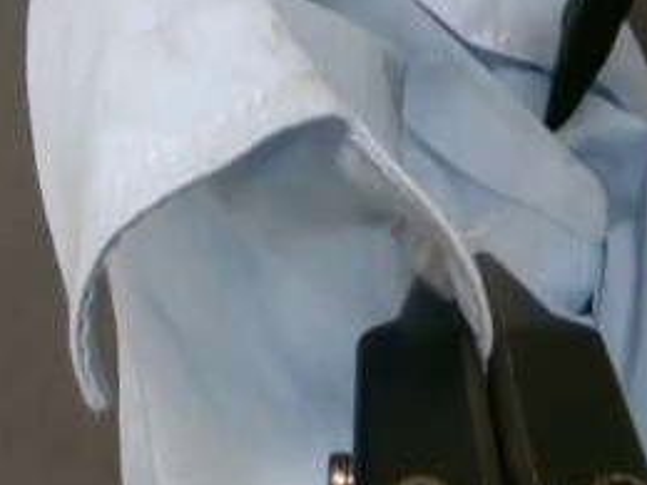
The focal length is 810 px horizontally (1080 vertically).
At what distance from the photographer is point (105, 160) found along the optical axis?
134mm

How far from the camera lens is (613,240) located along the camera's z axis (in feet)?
1.051

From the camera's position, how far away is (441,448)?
107mm

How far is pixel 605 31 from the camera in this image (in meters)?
0.338

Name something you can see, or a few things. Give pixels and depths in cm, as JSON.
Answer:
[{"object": "blue shirt", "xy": [267, 83], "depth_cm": 12.5}]

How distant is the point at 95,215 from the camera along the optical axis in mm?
132

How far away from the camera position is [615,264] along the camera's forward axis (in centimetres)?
31.4

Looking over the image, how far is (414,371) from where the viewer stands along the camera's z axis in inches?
4.69
